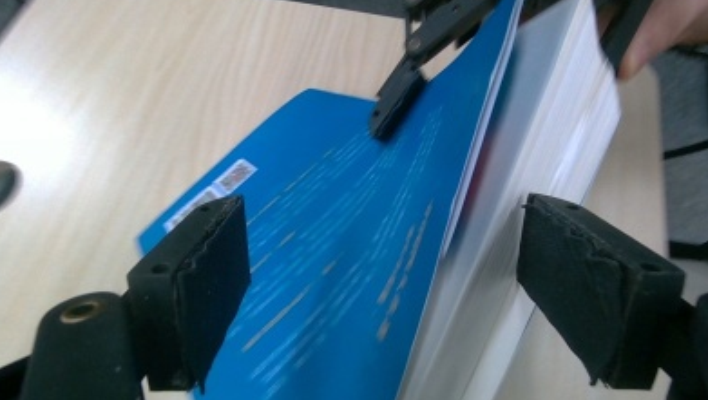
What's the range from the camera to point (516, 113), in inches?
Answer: Around 5.1 inches.
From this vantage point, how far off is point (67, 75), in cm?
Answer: Around 34.7 centimeters.
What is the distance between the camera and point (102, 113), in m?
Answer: Around 0.331 meters.
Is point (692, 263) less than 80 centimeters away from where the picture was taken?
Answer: Yes.
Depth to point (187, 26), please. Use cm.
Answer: Around 36.7 centimeters.
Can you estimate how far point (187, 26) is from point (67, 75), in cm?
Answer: Around 11.6 centimeters.
